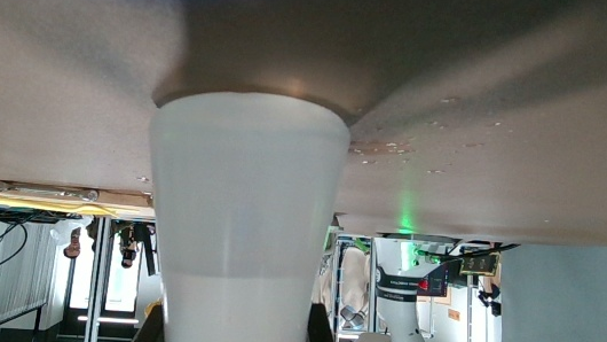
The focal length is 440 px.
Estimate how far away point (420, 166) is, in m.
0.23
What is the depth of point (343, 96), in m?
0.13
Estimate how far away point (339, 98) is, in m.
0.13
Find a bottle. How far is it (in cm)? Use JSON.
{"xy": [243, 228], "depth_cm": 11.7}
